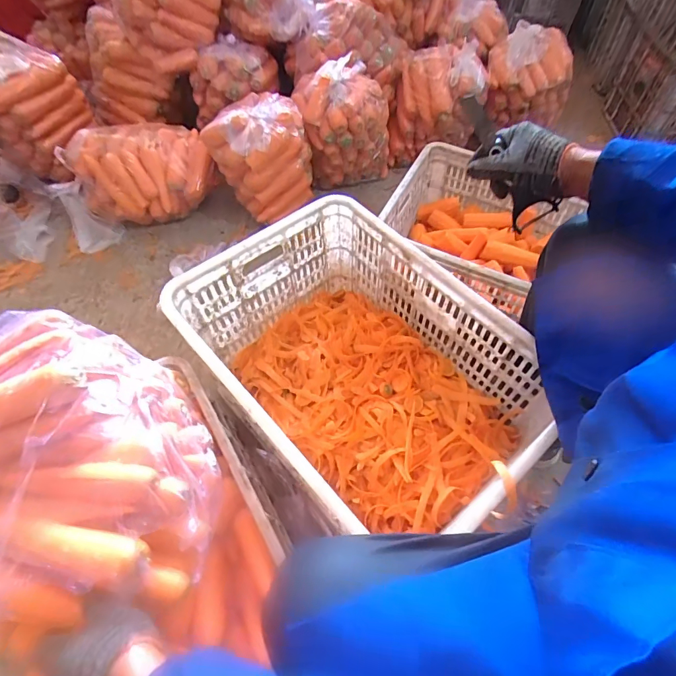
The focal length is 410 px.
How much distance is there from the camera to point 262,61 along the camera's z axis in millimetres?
1373

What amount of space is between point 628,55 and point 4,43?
1.913 metres

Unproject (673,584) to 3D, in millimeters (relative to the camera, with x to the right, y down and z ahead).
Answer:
(164, 121, 180)

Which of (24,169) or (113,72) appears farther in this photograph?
(24,169)

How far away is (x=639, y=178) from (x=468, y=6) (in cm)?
118.0

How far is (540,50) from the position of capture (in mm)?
1207

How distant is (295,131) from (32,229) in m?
0.903

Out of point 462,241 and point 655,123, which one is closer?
point 462,241

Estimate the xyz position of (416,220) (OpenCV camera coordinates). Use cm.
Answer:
(21.3, -30.5, 108.0)

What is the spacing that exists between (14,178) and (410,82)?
1.373 meters

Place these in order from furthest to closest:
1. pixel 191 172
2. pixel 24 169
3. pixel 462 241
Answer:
pixel 24 169
pixel 191 172
pixel 462 241

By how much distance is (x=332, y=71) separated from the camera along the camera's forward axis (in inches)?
45.46

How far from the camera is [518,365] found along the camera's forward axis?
2.243ft

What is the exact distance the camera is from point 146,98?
4.788 ft

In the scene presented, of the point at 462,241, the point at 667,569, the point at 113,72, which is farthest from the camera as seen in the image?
the point at 113,72

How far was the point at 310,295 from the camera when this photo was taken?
98.6cm

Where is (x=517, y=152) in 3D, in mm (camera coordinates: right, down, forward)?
(224, -227, 503)

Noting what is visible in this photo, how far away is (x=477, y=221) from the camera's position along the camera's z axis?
101.1cm

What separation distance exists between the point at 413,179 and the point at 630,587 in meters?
0.932

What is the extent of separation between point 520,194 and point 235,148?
82.6 cm

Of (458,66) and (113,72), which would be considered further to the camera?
(113,72)

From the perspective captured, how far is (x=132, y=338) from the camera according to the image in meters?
1.130

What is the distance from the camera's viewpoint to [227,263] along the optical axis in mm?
770
